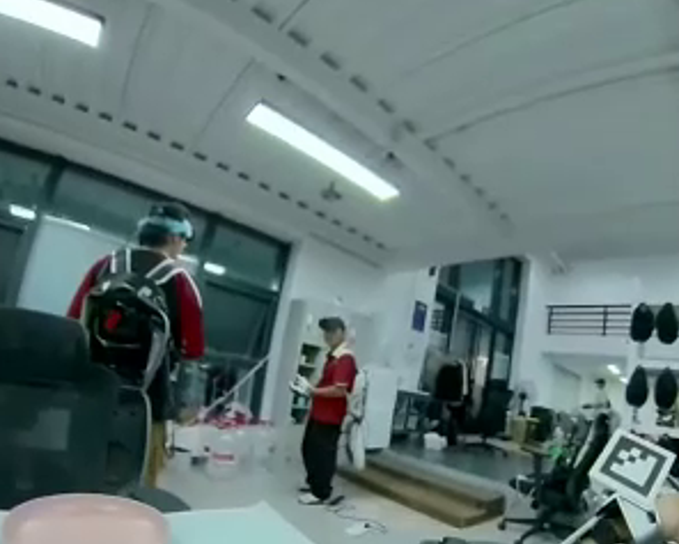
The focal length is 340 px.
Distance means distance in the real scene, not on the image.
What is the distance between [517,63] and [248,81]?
1.753 meters

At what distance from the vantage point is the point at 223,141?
3.272m

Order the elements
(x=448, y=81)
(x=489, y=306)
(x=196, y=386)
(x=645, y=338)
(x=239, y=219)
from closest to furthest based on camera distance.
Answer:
1. (x=645, y=338)
2. (x=448, y=81)
3. (x=196, y=386)
4. (x=239, y=219)
5. (x=489, y=306)

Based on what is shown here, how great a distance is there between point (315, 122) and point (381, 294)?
2.634 m

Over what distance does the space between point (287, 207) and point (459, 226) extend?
1.953 meters

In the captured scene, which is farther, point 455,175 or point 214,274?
point 214,274

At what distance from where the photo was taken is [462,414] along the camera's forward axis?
4.393 meters

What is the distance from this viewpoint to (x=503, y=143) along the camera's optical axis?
7.886 feet

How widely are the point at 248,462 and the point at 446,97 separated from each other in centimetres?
347.3

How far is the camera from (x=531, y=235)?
321.1 cm

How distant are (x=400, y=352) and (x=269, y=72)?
3711 millimetres

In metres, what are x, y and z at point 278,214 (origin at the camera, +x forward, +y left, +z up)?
(4.147, 0.689, 0.653)

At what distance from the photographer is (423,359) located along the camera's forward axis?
493.2 centimetres

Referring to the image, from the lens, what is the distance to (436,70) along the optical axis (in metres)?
2.027

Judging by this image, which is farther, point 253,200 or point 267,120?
point 253,200

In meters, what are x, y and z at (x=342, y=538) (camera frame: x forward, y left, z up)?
(1.807, 0.064, -1.658)

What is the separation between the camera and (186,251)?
3.837 meters

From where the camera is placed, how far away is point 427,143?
8.835 feet

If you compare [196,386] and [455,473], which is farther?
[196,386]

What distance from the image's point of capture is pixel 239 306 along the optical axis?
4.074 m

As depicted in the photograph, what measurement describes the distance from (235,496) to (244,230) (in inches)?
113.77

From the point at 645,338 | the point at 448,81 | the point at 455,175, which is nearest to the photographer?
the point at 645,338

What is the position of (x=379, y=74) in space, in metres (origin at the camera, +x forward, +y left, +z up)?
(2.193, -0.201, 1.262)
